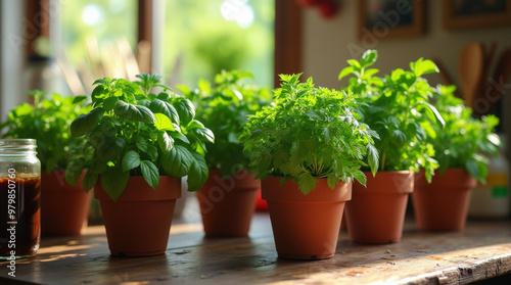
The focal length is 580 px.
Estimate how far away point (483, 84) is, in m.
1.793
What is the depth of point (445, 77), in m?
1.875
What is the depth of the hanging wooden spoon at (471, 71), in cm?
180.5
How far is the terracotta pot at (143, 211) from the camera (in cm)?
107.7
